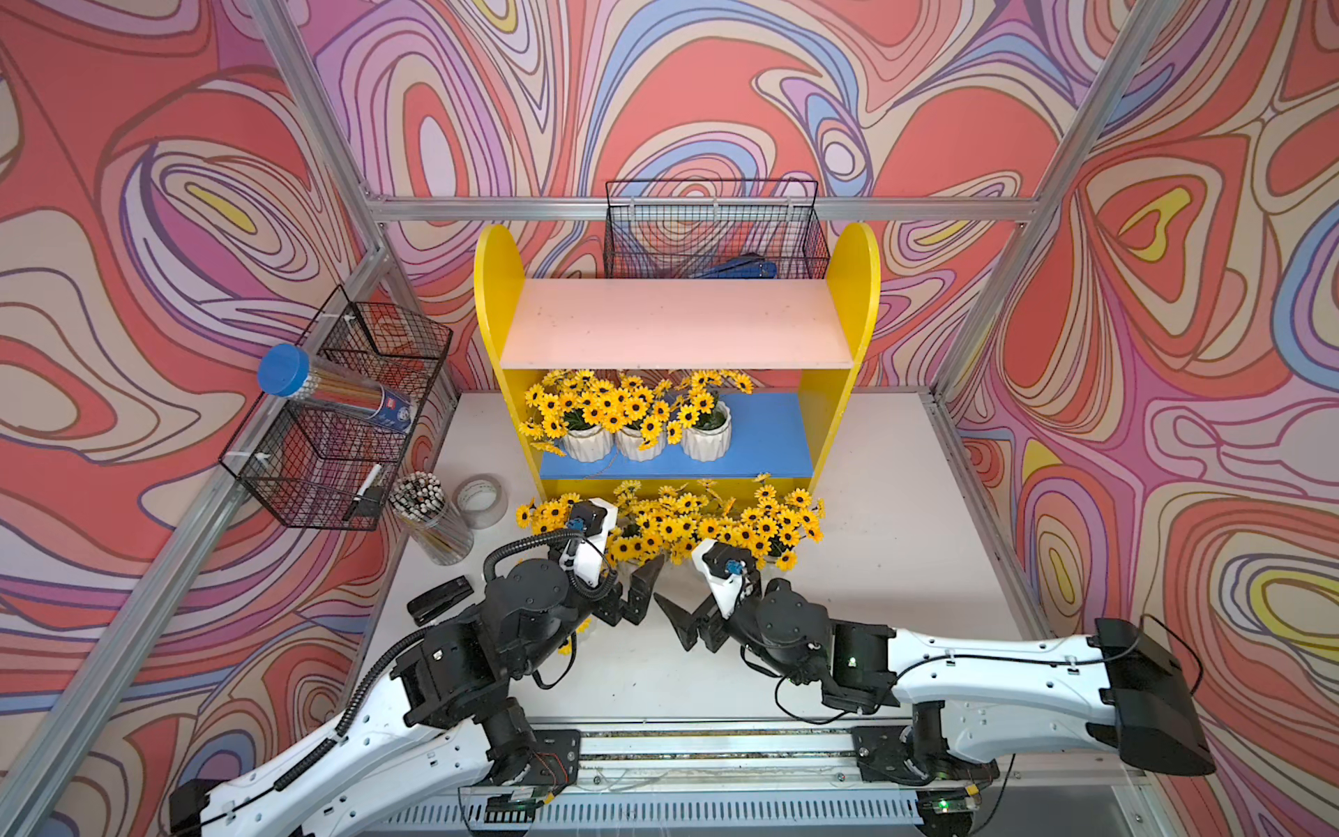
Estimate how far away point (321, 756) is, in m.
0.430
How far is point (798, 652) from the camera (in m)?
0.504
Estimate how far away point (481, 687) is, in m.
0.465
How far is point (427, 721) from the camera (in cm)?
44.2
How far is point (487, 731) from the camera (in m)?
0.644
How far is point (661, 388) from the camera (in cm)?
86.7
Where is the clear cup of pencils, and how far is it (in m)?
(418, 499), 0.815 m
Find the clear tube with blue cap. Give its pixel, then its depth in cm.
(395, 409), 77.0 cm
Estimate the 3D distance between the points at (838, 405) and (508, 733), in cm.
63.6
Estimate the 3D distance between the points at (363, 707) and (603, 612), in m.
0.238
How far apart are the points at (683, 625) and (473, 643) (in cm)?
23.5
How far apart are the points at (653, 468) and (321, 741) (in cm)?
58.4
